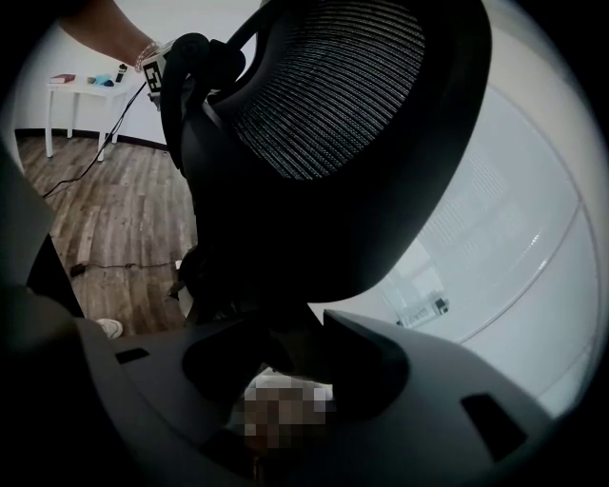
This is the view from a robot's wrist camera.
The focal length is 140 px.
Let me check the distance from the surface at column 186, row 243 to the surface at column 411, row 285. Answer in centimeters.
Answer:
approx. 159.1 centimeters
Let me check the distance from the surface at column 180, row 218 to the surface at column 426, row 236. Answer in centimeters.
Answer:
approx. 181.0 centimeters
Let me check the distance from the surface at column 421, row 320 to the surface at column 397, row 280. Answer in centimeters.
Answer:
approx. 23.7 centimeters
Please report the distance between the lens and the surface at column 397, row 280. Answer in centimeters.
Answer:
approx. 61.9 centimeters
